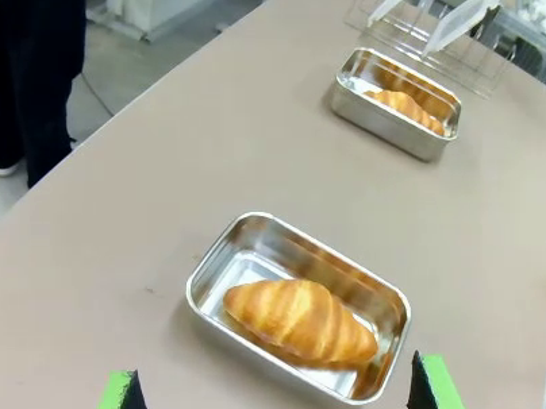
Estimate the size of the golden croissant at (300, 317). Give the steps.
Physical span ≈ 13.8 cm
Opposite edges: (242, 285), (372, 357)
Span in the image = √((372 - 242)² + (357 - 285)²) = 149 px
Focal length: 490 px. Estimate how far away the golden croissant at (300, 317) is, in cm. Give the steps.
Distance = focal length · physical span / span in the image = 490 · 13.8 / 149 = 45.4 cm
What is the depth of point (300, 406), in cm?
41.5
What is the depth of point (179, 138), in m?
0.57
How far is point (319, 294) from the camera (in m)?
0.44
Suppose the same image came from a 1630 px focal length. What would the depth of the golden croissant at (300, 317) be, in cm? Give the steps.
Distance = focal length · physical span / span in the image = 1630 · 13.8 / 149 = 151.0 cm
